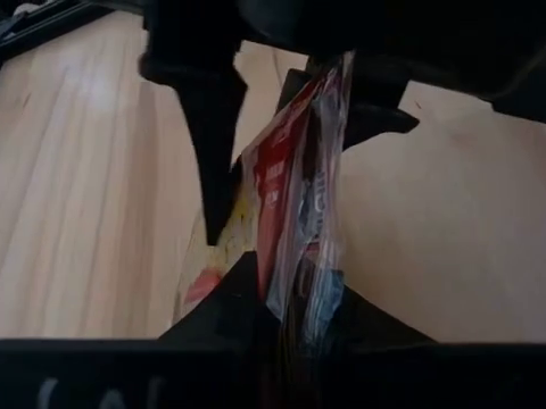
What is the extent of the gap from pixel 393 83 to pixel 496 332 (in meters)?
0.124

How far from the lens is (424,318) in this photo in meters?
0.184

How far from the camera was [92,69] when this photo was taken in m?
0.418

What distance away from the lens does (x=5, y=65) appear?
505 millimetres

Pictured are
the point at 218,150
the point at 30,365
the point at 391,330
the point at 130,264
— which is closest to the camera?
the point at 30,365

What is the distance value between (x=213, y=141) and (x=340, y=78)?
1.85 inches

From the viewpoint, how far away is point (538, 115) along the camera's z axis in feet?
0.417

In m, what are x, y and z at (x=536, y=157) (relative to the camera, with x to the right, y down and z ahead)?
(0.144, -0.026, 0.213)

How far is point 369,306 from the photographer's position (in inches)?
2.90

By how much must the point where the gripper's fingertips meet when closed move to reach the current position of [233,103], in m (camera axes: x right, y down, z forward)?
(-0.014, -0.052, 0.007)

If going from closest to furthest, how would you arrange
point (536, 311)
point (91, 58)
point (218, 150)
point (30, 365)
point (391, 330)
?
point (30, 365) → point (391, 330) → point (218, 150) → point (536, 311) → point (91, 58)

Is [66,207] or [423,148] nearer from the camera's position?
[423,148]

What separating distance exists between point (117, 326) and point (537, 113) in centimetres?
23.5

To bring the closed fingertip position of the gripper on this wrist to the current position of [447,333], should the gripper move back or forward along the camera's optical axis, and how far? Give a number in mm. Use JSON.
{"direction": "forward", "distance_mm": 68}

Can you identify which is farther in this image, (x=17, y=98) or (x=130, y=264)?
(x=17, y=98)

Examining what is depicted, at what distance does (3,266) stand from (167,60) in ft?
0.919

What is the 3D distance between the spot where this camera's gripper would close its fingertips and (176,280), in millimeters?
141

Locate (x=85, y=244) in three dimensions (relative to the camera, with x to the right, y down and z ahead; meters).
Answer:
(-0.144, 0.031, 0.271)

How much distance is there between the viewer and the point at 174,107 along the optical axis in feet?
1.094

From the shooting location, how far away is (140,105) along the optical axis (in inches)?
13.82

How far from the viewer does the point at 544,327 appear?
0.170 m

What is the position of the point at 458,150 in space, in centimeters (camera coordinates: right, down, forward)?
(11.0, -3.2, 22.8)

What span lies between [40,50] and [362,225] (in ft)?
1.714

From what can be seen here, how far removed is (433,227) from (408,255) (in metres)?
0.021

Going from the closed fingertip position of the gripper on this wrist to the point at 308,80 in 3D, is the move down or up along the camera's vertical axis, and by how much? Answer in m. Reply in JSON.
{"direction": "up", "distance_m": 0.063}

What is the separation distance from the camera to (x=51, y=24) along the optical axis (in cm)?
49.1
